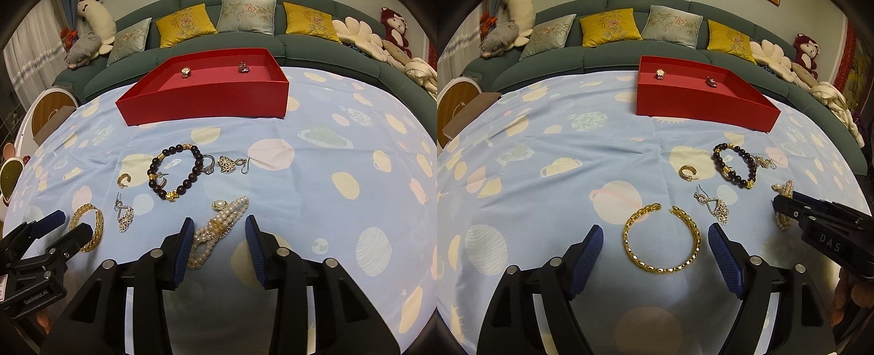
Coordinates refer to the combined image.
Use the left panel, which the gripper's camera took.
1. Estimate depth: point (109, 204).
15.2 centimeters
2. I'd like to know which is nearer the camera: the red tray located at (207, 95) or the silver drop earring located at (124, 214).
the silver drop earring
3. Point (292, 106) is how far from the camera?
21.0 centimeters
